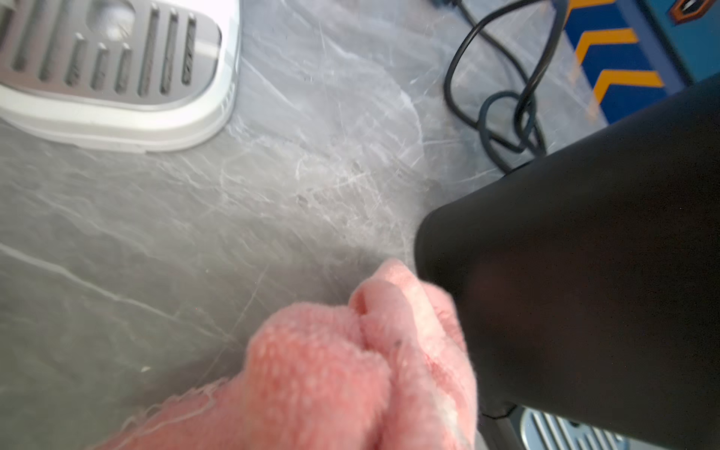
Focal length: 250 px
Query: Given 7 inches, is the surface at [129, 394] nearer the camera than that? Yes or no?
Result: Yes.
Query: Given the surface at [265, 175] and the surface at [270, 36], return the one closer to the camera.
Result: The surface at [265, 175] is nearer the lens.
Query: Hey, which is nearer the camera, the surface at [275, 223] or the surface at [432, 189]?
Result: The surface at [275, 223] is the nearer one.
